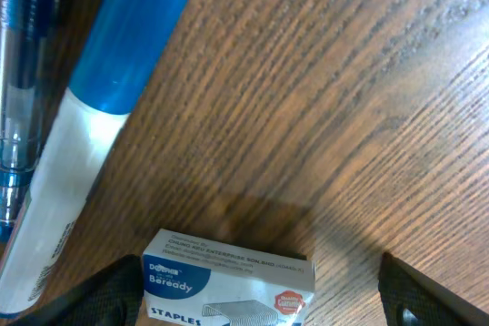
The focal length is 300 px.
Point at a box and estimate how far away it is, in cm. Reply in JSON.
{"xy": [220, 284], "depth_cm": 8.7}
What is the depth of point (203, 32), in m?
0.07
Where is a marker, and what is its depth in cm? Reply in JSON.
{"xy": [134, 24], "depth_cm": 6.2}
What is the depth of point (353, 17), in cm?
6.8
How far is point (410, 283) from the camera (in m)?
0.08
